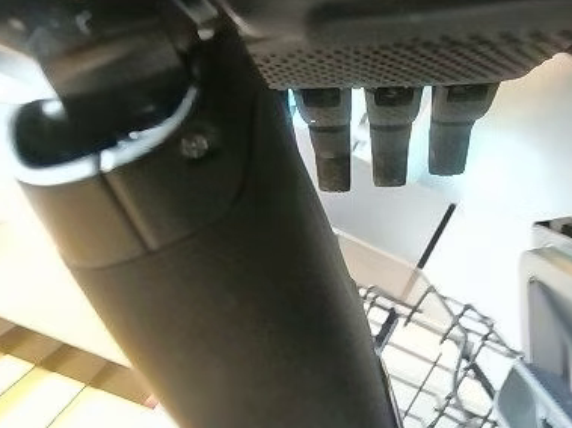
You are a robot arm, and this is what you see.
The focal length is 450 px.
depth of point [106, 202] ... 6 centimetres
camera range to point [289, 53] ... 8 centimetres
distance from camera to point [293, 323] ... 6 centimetres
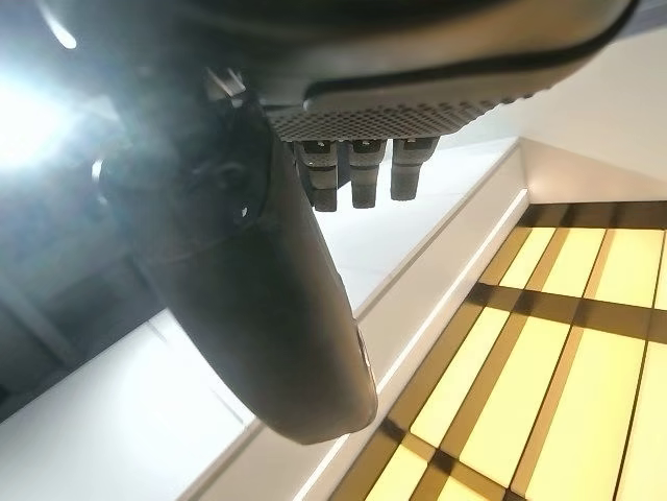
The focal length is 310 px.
depth of point [367, 127] ... 8 centimetres
camera range to point [497, 100] ... 6 centimetres
distance from camera to point [346, 314] ... 8 centimetres
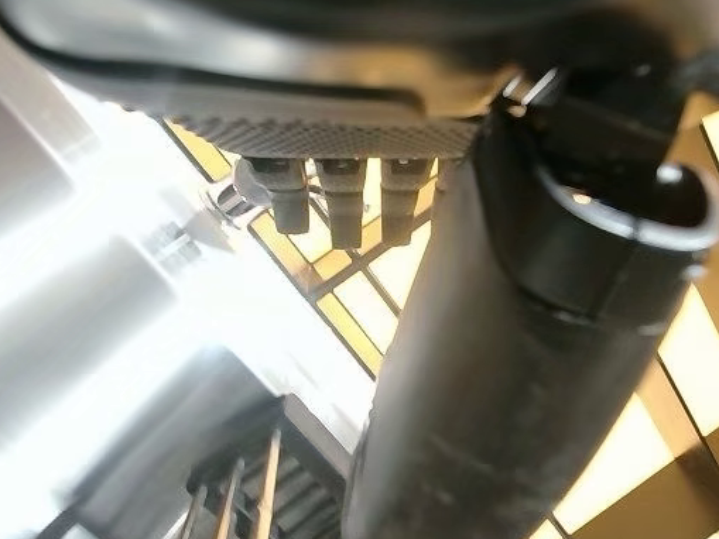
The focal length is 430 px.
depth of point [342, 30] ... 5 centimetres
camera range to point [589, 435] ... 6 centimetres
distance from camera to point [447, 497] ... 7 centimetres
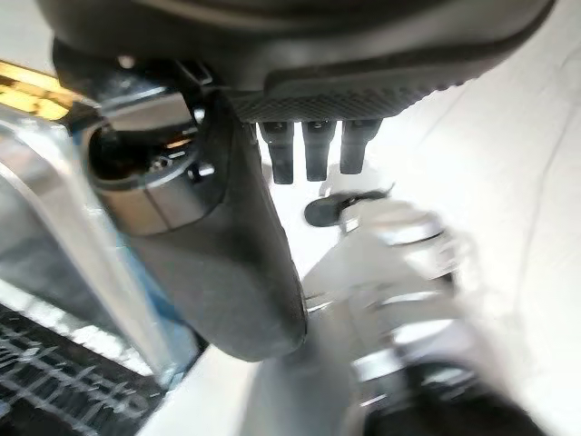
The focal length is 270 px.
depth of point [506, 15] ... 5 centimetres
camera range to point [421, 340] ... 14 centimetres
distance from camera to point [209, 17] ... 4 centimetres
